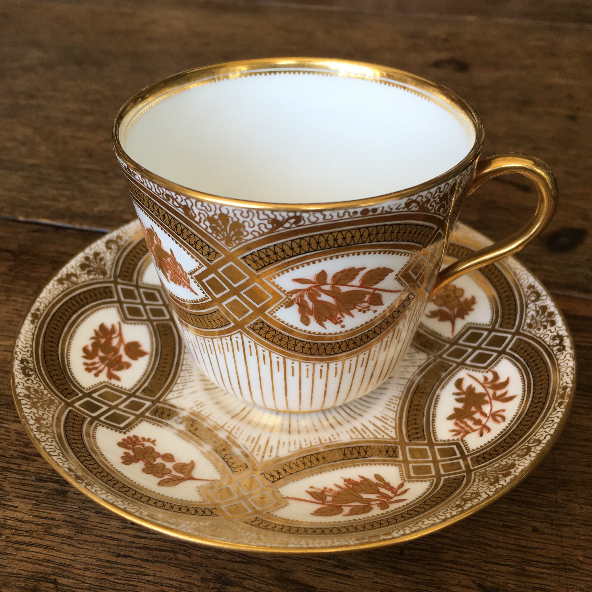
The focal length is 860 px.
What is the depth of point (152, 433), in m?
0.194
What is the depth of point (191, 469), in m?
0.186
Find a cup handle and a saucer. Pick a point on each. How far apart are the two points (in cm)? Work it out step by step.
Cup handle: pixel (527, 229), depth ≈ 19.2 cm
Saucer: pixel (290, 461), depth ≈ 18.9 cm
Offset across the image ≈ 7.3 cm
Depth offset = 19.2 - 18.9 = 0.3 cm
Straight-line distance = √(offset across the image² + depth offset²) = √(7.3² + 0.3²) = 7.3 cm
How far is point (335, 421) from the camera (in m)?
0.200
